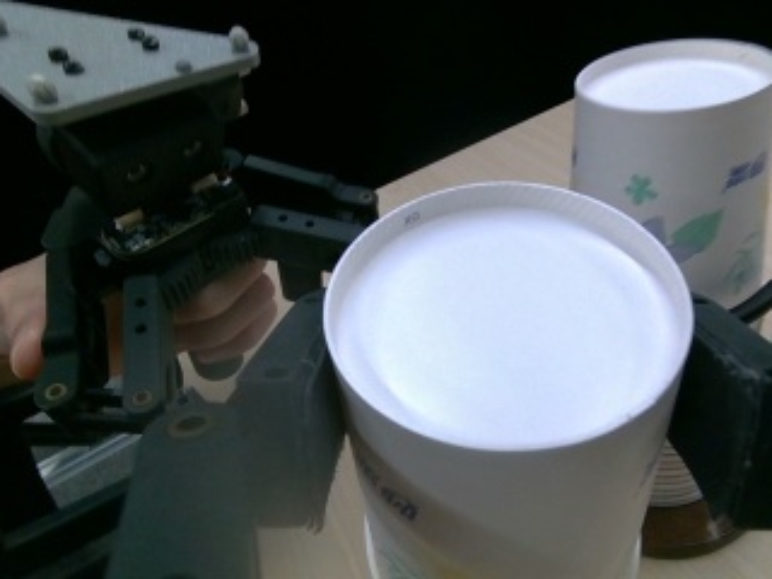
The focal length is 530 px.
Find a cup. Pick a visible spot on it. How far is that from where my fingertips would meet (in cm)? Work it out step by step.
Where the fingertips would meet: pixel (494, 319), depth ≈ 11.2 cm
Cup: pixel (507, 297), depth ≈ 8.4 cm
Forward = object depth - fingertip depth = 8.4 - 11.2 = -2.8 cm
Right of the fingertips ≈ 0.0 cm
Down from the fingertips ≈ -0.5 cm
Total distance = √(forward² + right² + down²) = √((-2.8)² + 0.0² + (-0.5)²) = 2.8 cm
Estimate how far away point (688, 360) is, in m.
0.09
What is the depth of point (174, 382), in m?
0.15
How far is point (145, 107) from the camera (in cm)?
16.0
